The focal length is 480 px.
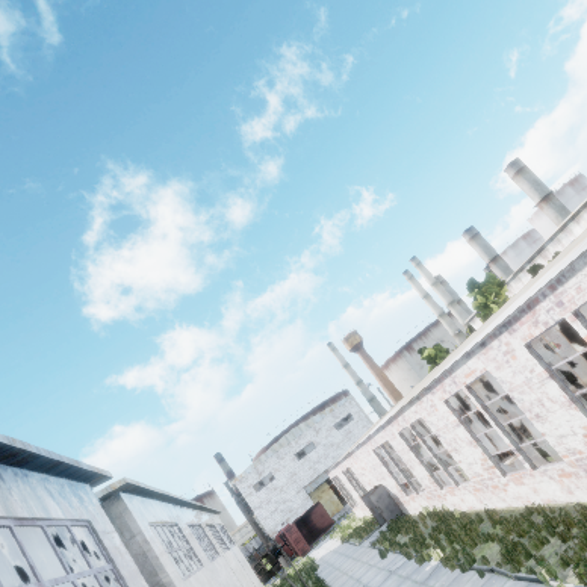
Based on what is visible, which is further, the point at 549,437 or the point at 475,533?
the point at 475,533

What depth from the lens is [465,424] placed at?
1562cm

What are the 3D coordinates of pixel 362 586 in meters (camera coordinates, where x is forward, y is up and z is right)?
(20.48, -13.08, 3.15)

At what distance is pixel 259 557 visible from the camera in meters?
50.8

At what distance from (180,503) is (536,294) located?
1990 cm

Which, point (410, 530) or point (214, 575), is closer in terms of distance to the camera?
point (214, 575)

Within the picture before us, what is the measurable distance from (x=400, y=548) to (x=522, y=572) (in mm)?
11094

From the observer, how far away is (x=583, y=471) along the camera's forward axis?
36.5 feet

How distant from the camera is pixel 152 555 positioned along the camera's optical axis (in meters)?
13.6

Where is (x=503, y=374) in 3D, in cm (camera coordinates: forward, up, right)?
(1211, -219, 563)

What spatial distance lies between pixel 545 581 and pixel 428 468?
11576mm

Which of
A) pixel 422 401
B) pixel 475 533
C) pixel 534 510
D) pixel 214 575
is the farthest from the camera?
pixel 214 575

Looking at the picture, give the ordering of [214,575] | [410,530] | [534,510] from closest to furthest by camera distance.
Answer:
[534,510], [214,575], [410,530]

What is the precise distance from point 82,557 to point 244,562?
111 ft

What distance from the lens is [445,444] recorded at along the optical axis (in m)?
17.6

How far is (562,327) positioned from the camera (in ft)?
84.5

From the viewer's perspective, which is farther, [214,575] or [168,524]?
[214,575]

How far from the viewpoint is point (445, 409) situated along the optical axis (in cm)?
1608

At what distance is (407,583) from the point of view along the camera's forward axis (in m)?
16.4

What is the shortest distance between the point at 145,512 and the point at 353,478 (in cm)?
2273

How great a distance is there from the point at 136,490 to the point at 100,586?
6.92 metres

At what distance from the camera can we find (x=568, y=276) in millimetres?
8695

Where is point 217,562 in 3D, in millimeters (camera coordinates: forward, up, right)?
(23771, -13330, -3581)
